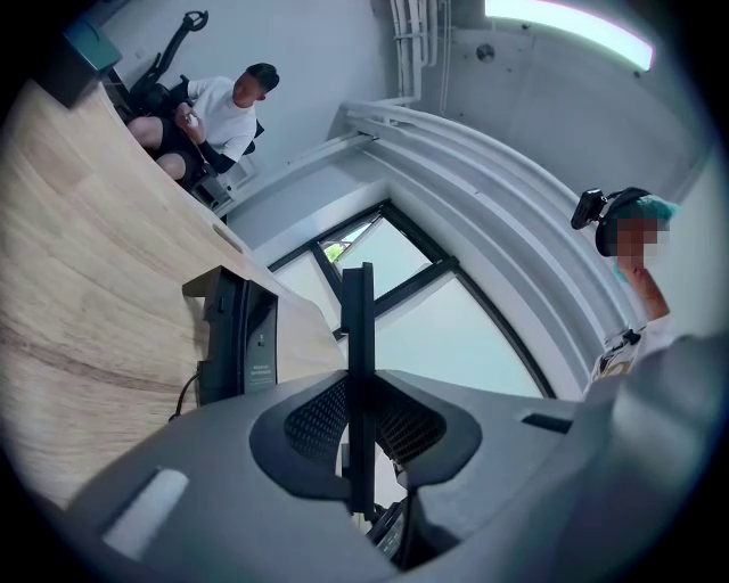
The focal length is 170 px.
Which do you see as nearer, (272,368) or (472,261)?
(272,368)

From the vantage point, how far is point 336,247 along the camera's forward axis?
70.11 inches

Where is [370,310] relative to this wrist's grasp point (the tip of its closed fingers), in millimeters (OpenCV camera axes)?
(-3, -39, 4)

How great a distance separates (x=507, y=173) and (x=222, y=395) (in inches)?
55.67

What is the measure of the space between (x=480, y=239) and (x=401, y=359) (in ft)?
3.200

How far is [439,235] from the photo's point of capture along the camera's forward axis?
127.1 cm

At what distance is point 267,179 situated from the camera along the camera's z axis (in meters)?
1.413

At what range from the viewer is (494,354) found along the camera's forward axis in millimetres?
1011

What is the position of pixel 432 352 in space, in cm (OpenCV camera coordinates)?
(47.4, 43.7, 110.7)

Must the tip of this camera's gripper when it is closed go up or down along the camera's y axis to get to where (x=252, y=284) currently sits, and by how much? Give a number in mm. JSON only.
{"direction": "up", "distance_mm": 61}

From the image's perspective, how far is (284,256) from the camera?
1.523 meters

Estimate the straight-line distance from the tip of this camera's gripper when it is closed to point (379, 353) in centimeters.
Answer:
112.7

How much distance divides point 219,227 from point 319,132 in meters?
2.130

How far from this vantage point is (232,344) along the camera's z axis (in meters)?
0.172

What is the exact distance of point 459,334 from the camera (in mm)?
1111

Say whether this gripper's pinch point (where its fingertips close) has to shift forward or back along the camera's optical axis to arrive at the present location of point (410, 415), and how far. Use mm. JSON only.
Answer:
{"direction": "back", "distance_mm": 39}

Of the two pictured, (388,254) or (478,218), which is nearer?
(478,218)

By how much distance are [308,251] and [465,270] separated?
1.368 metres

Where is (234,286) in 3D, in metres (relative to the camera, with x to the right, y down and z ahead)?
(-0.169, -0.004, 0.194)

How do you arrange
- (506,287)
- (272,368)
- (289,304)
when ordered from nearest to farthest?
(272,368)
(289,304)
(506,287)

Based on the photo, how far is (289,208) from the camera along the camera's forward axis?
144.3cm

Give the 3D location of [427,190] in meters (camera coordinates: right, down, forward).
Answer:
(0.527, -0.815, 1.260)

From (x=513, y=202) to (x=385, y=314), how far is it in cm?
107.5

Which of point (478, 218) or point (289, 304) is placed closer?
point (289, 304)

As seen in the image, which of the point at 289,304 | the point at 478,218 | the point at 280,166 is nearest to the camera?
the point at 289,304

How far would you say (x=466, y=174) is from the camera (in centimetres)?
89.9

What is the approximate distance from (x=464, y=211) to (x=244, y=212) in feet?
7.125
